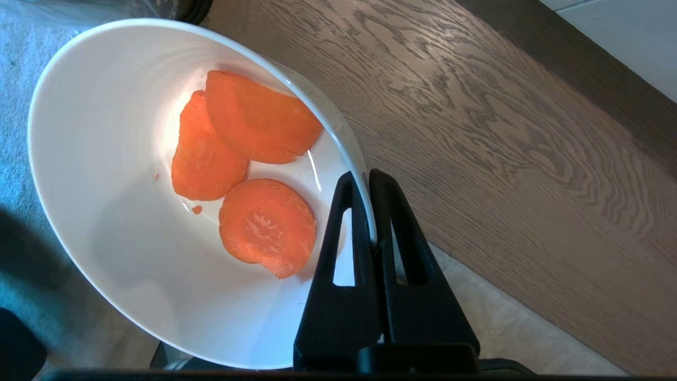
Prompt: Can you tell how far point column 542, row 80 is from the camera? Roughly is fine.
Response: 0.66 meters

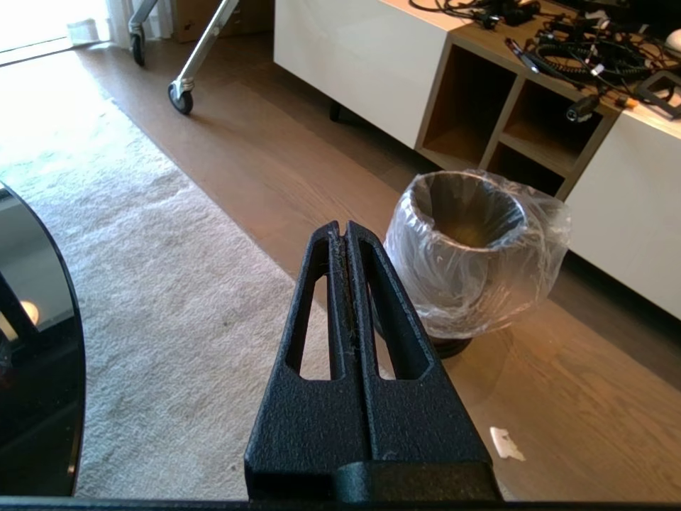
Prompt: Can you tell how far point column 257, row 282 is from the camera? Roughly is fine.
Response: 1.02 meters

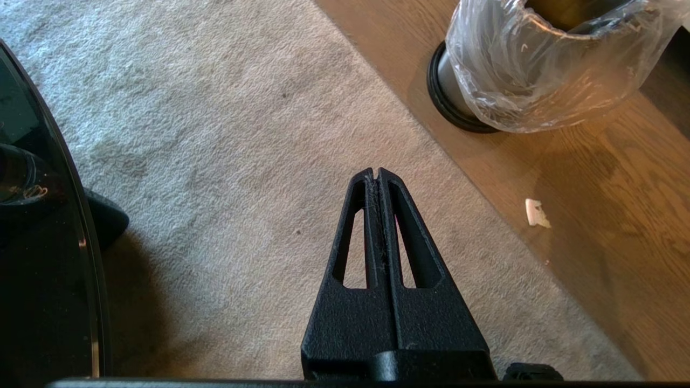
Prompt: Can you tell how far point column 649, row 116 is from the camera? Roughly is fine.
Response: 0.75 meters

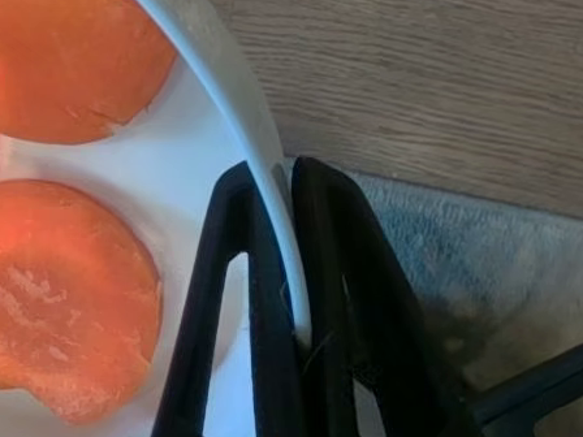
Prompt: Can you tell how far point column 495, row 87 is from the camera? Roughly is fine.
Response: 0.77 meters

